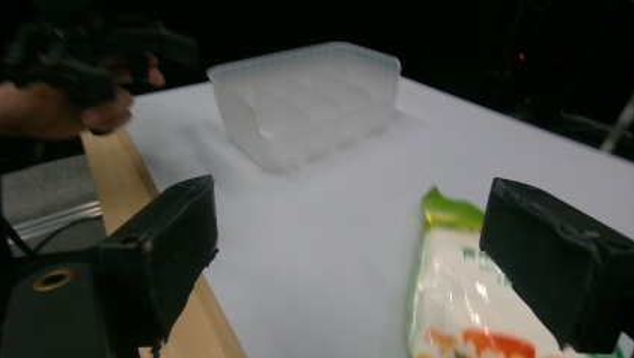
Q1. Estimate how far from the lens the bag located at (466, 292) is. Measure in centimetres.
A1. 23.6

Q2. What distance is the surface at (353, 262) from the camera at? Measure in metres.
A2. 0.286

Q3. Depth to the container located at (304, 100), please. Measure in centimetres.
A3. 44.5

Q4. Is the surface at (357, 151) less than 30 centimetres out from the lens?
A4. no

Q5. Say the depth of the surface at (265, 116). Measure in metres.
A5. 0.457

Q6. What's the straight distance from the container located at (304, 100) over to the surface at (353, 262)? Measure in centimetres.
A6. 24.6

